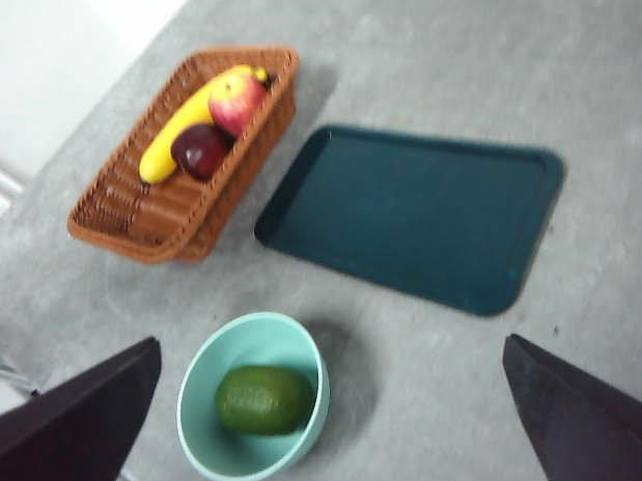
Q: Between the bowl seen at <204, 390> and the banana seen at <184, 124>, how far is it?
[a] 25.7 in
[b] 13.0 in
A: b
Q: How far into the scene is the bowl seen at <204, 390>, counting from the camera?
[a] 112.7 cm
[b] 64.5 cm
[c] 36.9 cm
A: c
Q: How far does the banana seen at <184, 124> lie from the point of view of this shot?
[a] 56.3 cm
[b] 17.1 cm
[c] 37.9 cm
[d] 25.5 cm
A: a
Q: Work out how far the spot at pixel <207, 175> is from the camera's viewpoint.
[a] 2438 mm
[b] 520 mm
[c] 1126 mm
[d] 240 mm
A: b
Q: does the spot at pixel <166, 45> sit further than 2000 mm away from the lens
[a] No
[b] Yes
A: a
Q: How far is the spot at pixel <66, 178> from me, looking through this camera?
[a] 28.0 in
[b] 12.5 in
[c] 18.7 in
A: a
